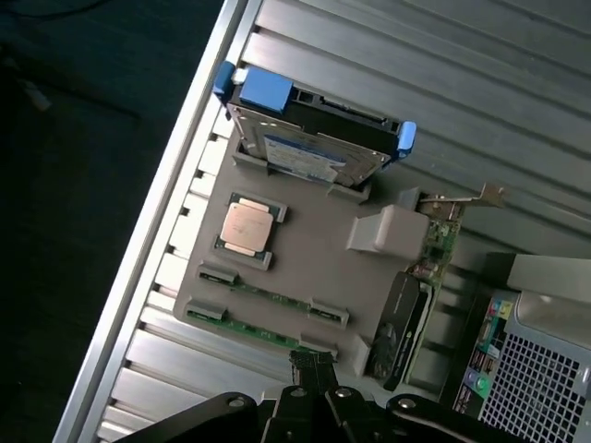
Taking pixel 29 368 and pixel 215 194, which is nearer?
pixel 215 194

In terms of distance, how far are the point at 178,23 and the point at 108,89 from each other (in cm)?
33.2

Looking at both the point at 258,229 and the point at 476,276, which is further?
the point at 476,276

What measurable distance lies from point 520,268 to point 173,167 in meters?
0.329

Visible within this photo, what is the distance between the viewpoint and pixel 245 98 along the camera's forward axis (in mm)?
204

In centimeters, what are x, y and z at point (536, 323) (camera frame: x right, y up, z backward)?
(19.0, -7.7, -28.4)

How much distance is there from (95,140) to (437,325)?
1.248m

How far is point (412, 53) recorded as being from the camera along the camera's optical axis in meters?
0.377

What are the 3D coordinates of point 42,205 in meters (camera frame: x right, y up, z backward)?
(-0.845, 0.068, -1.207)

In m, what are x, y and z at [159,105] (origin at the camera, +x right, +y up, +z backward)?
(-0.461, 0.409, -1.231)

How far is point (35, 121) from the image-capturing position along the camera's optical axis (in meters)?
1.227

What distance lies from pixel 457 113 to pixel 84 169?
1217 mm

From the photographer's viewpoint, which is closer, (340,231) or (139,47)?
(340,231)

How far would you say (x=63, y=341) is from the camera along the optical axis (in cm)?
117.5

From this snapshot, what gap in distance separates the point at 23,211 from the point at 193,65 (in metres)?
0.756

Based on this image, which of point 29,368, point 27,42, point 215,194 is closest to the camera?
point 215,194

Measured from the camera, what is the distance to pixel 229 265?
0.352 meters

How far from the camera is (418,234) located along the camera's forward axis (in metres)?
0.219

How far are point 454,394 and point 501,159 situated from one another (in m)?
0.240

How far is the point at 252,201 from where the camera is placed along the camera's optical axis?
34.4cm

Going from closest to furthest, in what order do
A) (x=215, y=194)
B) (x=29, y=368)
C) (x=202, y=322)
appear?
(x=202, y=322) < (x=215, y=194) < (x=29, y=368)

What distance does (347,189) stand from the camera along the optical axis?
12.65 inches

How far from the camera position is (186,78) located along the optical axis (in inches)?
48.72
